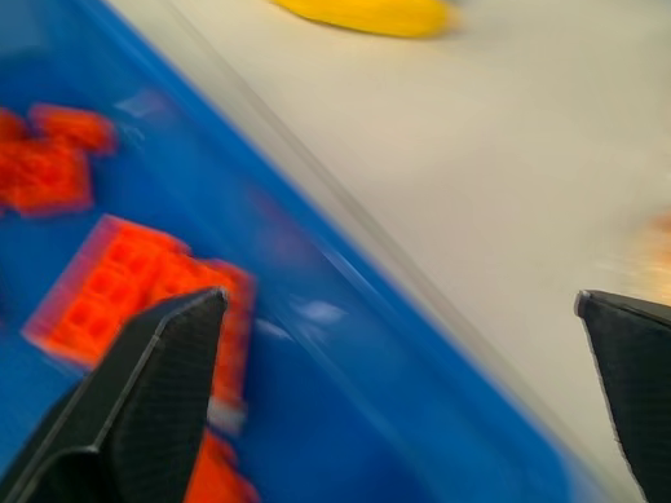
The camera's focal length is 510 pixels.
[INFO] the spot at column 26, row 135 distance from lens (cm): 25
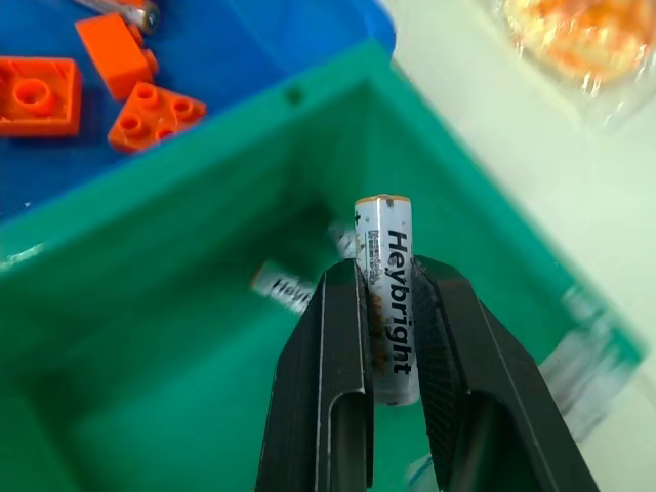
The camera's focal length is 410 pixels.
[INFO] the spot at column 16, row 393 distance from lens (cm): 14
